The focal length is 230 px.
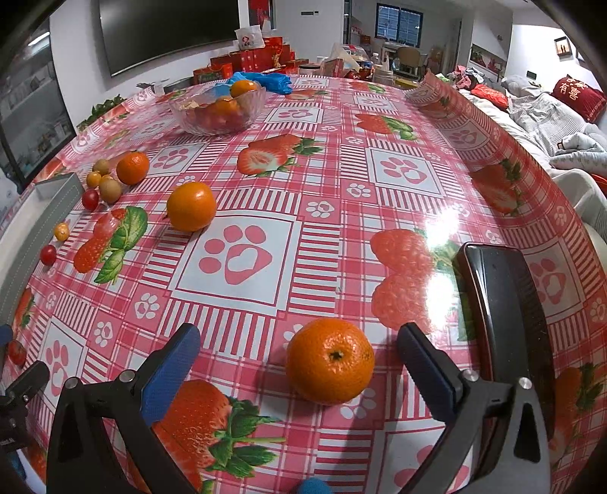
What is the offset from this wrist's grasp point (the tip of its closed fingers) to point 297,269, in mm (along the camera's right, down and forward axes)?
(-1, -31, 9)

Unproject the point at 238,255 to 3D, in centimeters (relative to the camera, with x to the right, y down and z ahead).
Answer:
(-3.7, -0.3, 14.4)

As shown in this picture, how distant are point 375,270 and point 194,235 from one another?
0.124m

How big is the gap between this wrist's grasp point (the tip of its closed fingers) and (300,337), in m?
0.039

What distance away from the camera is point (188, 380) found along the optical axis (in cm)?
9.9

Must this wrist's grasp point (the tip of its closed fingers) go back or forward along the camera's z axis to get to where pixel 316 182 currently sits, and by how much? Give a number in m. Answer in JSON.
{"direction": "forward", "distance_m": 0.059}

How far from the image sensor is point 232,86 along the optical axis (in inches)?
9.70

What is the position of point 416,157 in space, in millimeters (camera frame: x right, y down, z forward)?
(135, -116, 221)

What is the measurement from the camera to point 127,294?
12.7 centimetres

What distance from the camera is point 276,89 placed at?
369mm

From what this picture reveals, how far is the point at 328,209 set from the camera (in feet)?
0.552

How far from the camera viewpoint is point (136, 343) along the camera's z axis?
0.109m

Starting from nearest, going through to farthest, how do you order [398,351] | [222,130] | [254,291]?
1. [398,351]
2. [254,291]
3. [222,130]

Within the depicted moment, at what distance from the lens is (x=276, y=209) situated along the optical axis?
0.167 metres

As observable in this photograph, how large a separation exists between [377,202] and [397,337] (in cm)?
10.8

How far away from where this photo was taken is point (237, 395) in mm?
96

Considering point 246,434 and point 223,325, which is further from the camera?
point 223,325

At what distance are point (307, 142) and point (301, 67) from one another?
947 mm

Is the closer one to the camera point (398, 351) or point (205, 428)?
point (205, 428)

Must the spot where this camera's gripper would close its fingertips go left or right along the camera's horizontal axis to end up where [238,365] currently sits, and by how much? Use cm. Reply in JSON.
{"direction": "left", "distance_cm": 3.0}

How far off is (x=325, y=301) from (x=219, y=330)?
0.060 metres

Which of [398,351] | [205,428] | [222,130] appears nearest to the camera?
[205,428]

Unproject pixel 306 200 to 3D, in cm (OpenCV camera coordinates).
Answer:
(0.7, -4.6, 17.4)

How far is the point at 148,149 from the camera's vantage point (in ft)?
0.833

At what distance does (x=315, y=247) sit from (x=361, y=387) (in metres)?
0.090

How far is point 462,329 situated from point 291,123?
28.5 centimetres

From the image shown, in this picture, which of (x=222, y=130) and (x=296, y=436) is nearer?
(x=296, y=436)
